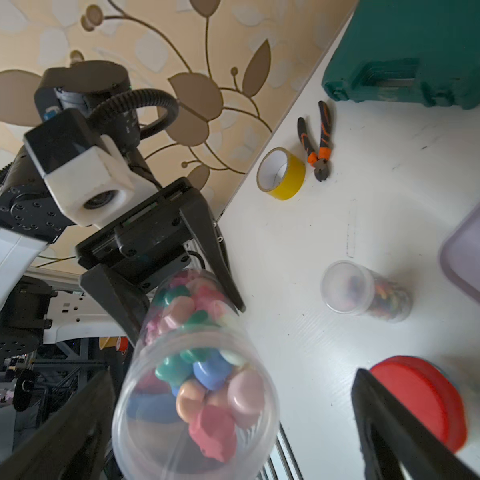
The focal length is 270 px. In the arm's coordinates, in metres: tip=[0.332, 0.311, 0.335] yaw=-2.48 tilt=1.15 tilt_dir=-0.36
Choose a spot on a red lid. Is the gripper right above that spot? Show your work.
Red lid: at (409, 375)
Where the gripper would land: (262, 386)
Gap right in the image ≈ -0.006 m, after correcting for the viewing angle (in raw pixels, the point is right of the landing spot)
Gap up in the image ≈ 0.002 m
Image right, in the arm's axes = (cos(yaw), sin(yaw)) = (cos(-2.48), sin(-2.48)) = (-0.789, -0.614)
Image up, in the arm's axes = (-sin(yaw), cos(yaw)) = (0.614, -0.789)
Move = gap right · image right + gap up · image up = -0.006 · (-0.789, -0.614) + 0.002 · (0.614, -0.789) = (0.006, 0.002) m
Target = tip + move = (0.332, 0.311) + (0.006, 0.002) = (0.338, 0.313) m
Length of the move = √(0.006² + 0.002²) = 0.006 m
Lined up (within 0.02 m)? 0.006 < 0.02, so yes
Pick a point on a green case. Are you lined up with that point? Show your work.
Green case: at (428, 52)
Where the gripper would land: (262, 386)
Gap right in the image ≈ 0.081 m
Gap up in the image ≈ 0.350 m
Image right, in the arm's axes = (cos(yaw), sin(yaw)) = (cos(-2.48), sin(-2.48)) = (-0.789, -0.614)
Image up, in the arm's axes = (-sin(yaw), cos(yaw)) = (0.614, -0.789)
Move = gap right · image right + gap up · image up = 0.081 · (-0.789, -0.614) + 0.350 · (0.614, -0.789) = (0.151, -0.326) m
Target = tip + move = (0.332, 0.311) + (0.151, -0.326) = (0.483, -0.015) m
Length of the move = √(0.151² + (-0.326)²) = 0.359 m
Lined up (within 0.02 m)? 0.359 ≥ 0.02, so no
